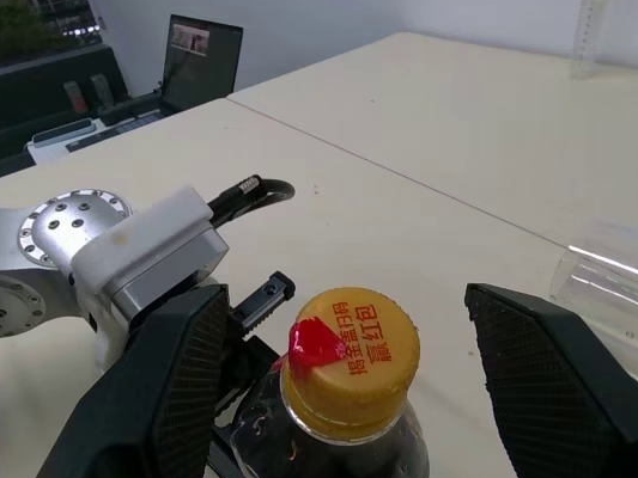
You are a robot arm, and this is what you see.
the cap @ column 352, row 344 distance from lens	101 millimetres
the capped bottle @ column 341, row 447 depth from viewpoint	112 millimetres
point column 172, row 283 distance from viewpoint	158 millimetres
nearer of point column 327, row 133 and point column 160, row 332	point column 160, row 332
